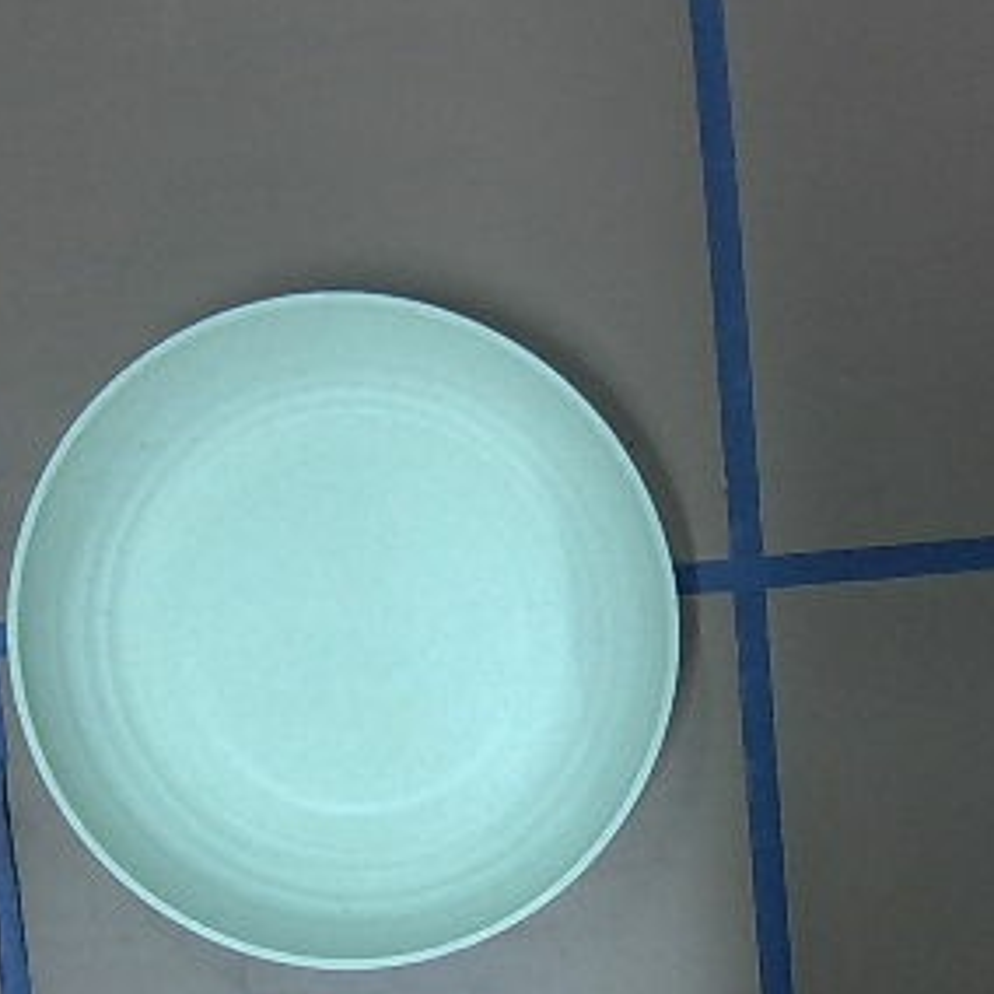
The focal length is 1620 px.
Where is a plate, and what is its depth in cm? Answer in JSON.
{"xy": [344, 579], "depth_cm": 50.0}
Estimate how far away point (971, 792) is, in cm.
50.2
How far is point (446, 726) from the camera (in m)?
0.503
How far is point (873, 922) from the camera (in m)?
0.507
